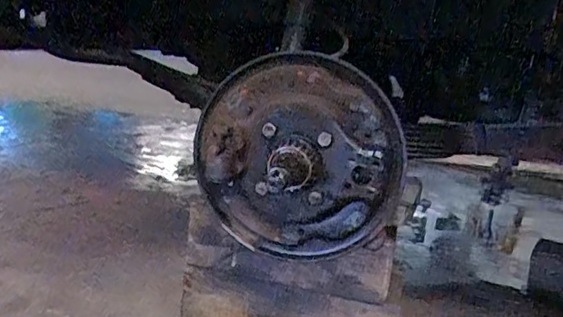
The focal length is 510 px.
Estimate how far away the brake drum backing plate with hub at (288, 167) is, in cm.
83.7
